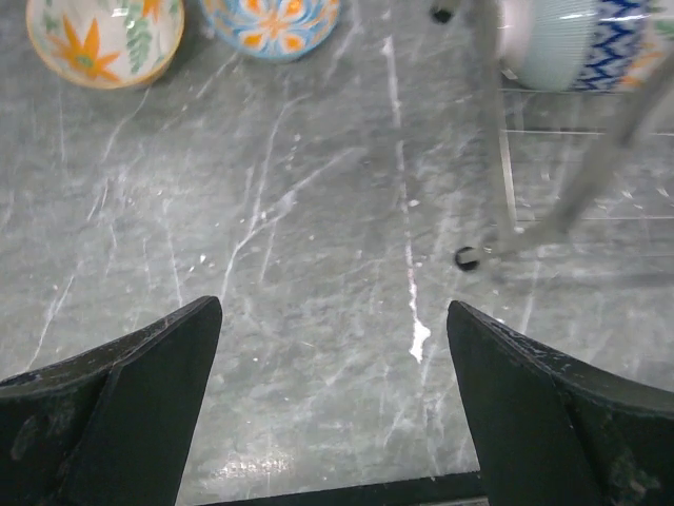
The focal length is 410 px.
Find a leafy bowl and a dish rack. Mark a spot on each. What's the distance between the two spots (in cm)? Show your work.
Leafy bowl: pixel (275, 31), depth ~ 39.9 cm
Dish rack: pixel (645, 108), depth ~ 18.7 cm
Difference in the image plane ~ 25.2 cm
Depth difference = 39.9 - 18.7 = 21.2 cm
Total distance = sqrt(difference in the image plane**2 + depth difference**2) = sqrt(25.2**2 + 21.2**2) = 32.9 cm
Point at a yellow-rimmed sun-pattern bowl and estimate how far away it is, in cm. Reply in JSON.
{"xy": [103, 44], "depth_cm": 37.4}
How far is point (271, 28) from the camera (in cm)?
39.9
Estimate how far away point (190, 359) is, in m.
0.122
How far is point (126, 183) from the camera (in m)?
0.372
